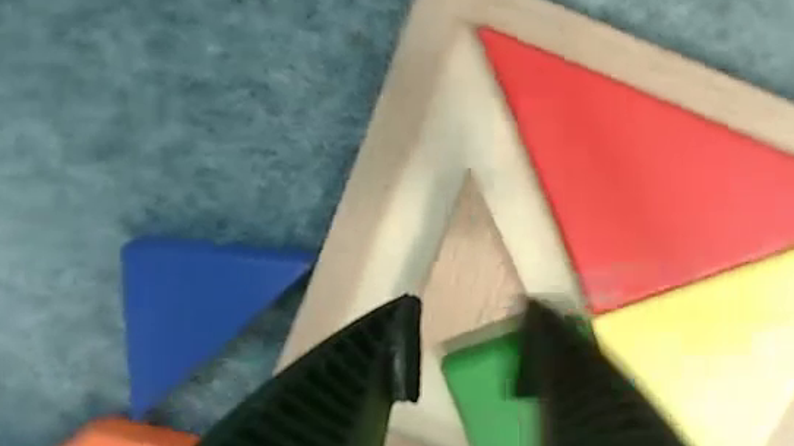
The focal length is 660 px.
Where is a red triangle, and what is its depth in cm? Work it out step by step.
Position in the image: (667, 199)
Opposite edges: (610, 309), (691, 113)
Apparent span = sqrt((691 - 610)^2 + (309 - 113)^2) = 212 px
True span: about 4.7 cm
Distance from the camera = focal length * true span / apparent span = 660 * 4.7 / 212 = 14.6 cm
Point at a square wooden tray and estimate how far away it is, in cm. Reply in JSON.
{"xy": [442, 139], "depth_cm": 15.1}
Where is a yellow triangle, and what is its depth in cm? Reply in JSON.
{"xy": [721, 348], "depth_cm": 14.9}
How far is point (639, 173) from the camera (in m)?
0.143
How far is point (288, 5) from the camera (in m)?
0.152
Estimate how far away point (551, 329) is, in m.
0.116
